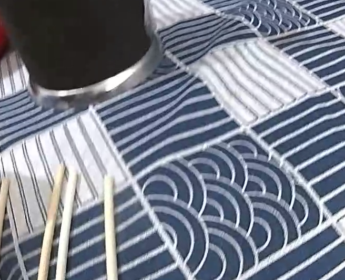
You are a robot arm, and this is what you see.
Which is nearer to the camera, would you say: the spot at column 99, row 47 or the spot at column 291, row 210?
spot at column 291, row 210

What's the range from the camera to the spot at column 340, row 184? Report lengths in mm.
155

What's the depth to the spot at column 231, row 219? Report lengths in mm.
151

Camera-to-spot at column 331, row 212 range? Report lengths in mm.
145

Could you check which is nearer to the camera, the spot at column 240, row 31 or the spot at column 130, row 176?
spot at column 130, row 176

How long would a straight line from the spot at column 331, row 212 to the spot at column 130, row 176 be? Report lengths in mm.
108

